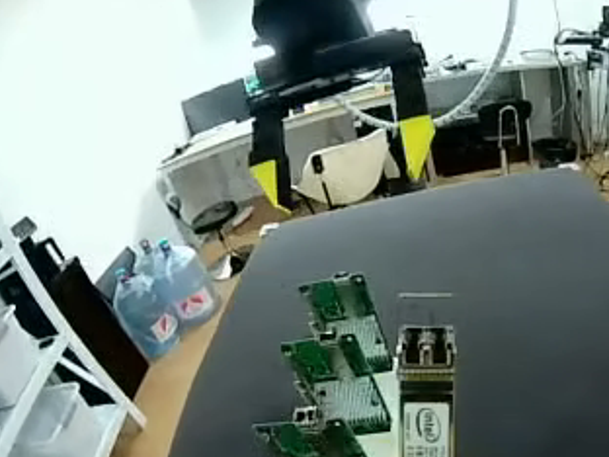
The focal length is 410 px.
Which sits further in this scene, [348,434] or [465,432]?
[465,432]

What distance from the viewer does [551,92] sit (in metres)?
2.386

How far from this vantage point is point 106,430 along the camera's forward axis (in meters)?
1.474

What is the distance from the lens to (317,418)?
0.734 ft

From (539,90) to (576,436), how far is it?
9.112 feet

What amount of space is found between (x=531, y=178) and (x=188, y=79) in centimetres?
317.2

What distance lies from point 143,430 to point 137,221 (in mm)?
1474

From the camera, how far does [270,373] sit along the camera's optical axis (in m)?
0.507

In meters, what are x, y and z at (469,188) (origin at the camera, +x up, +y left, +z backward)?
(0.087, -0.322, -0.772)

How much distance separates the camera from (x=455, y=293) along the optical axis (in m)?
0.507

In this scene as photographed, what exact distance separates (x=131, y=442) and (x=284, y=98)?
5.880 feet

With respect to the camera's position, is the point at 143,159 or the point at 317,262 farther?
the point at 143,159

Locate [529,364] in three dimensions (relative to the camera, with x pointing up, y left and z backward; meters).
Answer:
(-0.138, -0.230, -0.360)

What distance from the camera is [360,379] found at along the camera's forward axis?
0.998ft

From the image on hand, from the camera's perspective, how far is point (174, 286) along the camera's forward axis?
2070 millimetres

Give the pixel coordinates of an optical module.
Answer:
(424, 422)

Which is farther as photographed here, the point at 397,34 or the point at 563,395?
the point at 563,395

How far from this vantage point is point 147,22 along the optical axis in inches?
115.70
